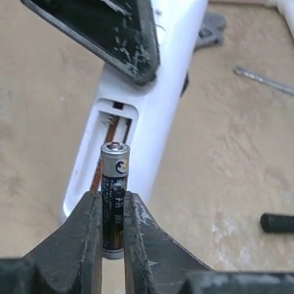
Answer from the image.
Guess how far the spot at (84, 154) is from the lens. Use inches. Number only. 8.3
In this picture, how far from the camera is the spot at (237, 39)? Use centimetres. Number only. 62.9
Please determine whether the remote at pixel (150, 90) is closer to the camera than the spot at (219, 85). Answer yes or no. yes
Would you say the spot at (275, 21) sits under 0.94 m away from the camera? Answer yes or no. yes
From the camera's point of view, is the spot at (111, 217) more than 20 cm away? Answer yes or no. no
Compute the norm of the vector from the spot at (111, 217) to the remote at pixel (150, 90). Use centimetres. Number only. 9.4
